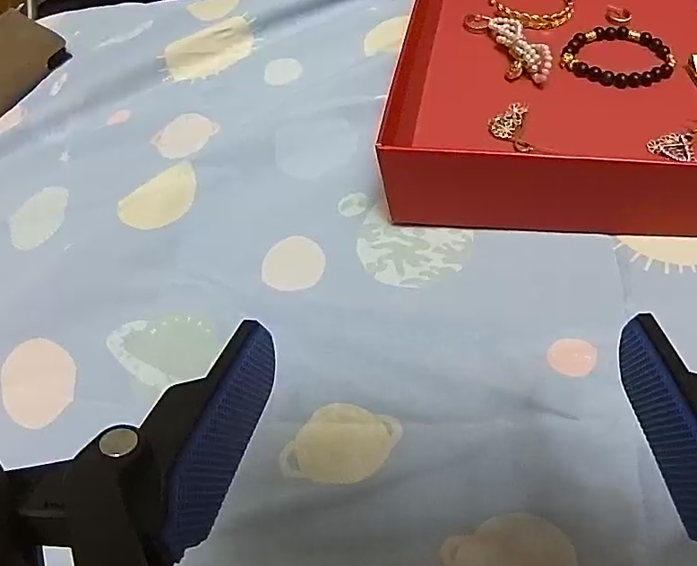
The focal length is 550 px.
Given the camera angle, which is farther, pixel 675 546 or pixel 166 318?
pixel 166 318

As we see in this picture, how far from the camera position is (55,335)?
24.9 centimetres

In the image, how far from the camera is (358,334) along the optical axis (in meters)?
0.223

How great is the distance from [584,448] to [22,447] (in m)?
0.239

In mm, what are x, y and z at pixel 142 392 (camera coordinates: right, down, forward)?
(-89, 49, 226)

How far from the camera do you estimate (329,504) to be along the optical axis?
190 millimetres

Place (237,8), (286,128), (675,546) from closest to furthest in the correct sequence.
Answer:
(675,546), (286,128), (237,8)

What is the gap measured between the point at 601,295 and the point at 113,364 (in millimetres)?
213

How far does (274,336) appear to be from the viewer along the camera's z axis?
23.0 cm

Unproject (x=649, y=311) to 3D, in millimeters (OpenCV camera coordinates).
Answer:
(118, 15, 199)

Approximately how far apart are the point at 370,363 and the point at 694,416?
0.151m

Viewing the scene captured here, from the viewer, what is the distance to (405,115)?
0.246 metres

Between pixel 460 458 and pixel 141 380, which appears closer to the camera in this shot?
pixel 460 458

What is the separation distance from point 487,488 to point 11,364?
0.752 ft

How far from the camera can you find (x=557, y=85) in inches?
10.72

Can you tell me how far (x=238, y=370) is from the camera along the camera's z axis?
9.7cm

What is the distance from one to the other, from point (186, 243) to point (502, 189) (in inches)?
5.91

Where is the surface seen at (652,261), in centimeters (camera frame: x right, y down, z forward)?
(12.6, -0.5, 20.8)

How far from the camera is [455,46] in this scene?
30.2 cm

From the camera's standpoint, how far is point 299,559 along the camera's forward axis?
18.1 centimetres

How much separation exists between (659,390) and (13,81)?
1.554 feet

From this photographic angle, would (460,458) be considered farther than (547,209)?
No

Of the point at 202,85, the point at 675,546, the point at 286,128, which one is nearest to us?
the point at 675,546
